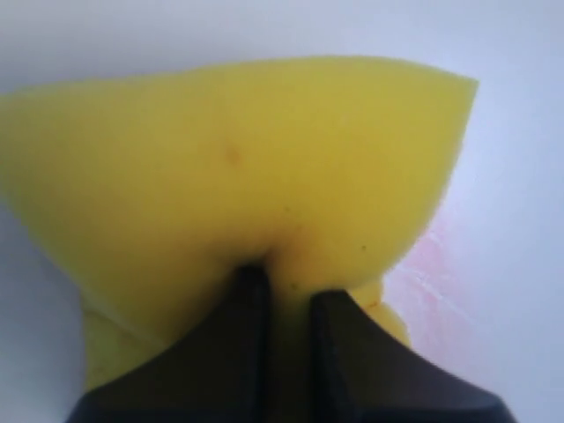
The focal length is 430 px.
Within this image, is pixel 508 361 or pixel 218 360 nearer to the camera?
pixel 218 360

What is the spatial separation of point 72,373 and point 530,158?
0.18m

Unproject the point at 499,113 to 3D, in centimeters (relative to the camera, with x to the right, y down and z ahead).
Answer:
(8.1, -3.0, 16.3)

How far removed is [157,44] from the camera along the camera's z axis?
0.14 metres

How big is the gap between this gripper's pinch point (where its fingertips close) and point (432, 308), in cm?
7.5

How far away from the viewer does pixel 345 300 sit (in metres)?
0.09

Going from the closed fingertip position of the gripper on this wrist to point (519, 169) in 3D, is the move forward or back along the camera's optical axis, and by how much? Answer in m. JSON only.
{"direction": "forward", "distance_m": 0.047}

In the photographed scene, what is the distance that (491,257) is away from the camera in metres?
0.17

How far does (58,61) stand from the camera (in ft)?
0.43

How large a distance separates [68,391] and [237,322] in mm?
101

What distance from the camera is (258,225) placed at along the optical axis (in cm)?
11.2

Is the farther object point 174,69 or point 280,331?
point 174,69

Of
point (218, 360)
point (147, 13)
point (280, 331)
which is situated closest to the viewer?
point (218, 360)

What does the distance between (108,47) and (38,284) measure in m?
0.08

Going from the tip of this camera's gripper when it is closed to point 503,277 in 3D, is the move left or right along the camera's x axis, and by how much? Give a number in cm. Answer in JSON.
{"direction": "right", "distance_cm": 8.6}

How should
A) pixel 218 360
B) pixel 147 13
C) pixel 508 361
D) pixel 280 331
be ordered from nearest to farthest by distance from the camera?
pixel 218 360
pixel 280 331
pixel 147 13
pixel 508 361

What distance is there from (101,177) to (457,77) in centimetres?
12.4

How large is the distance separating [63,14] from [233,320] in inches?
4.20

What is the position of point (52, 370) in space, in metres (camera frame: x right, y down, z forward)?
(-0.076, 0.059, 0.146)

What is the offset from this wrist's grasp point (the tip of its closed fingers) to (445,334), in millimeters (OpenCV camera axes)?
(63, 21, 51)

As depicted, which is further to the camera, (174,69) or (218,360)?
(174,69)

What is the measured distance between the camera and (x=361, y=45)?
0.15 metres

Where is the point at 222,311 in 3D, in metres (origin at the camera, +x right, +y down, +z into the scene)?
(-0.012, 0.024, 0.087)

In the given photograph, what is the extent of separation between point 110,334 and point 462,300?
12.8 cm

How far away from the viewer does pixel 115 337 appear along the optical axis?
12.9 centimetres

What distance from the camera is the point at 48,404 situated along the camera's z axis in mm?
148

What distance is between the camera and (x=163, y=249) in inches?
4.38
